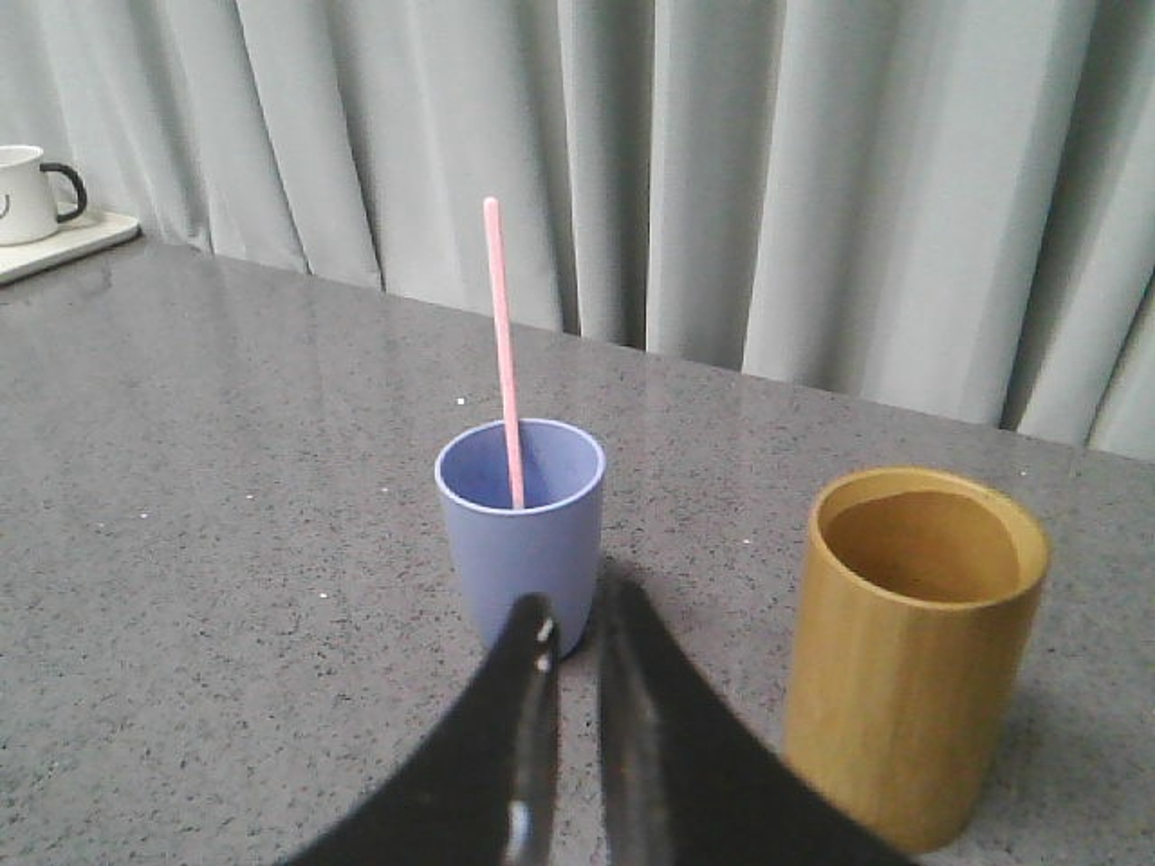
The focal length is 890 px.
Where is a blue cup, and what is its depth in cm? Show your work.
Position in the image: (538, 549)
Edge pixels: (449, 528), (598, 540)
Size in pixels = √((598 − 449)² + (540 − 528)²) = 149 px
True size ≈ 6.8 cm
Distance from the camera = focal length × true size ÷ size in pixels = 890 × 6.8 ÷ 149 = 40.6 cm
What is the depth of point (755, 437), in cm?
61.5
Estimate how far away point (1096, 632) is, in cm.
45.0
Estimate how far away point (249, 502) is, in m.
0.563
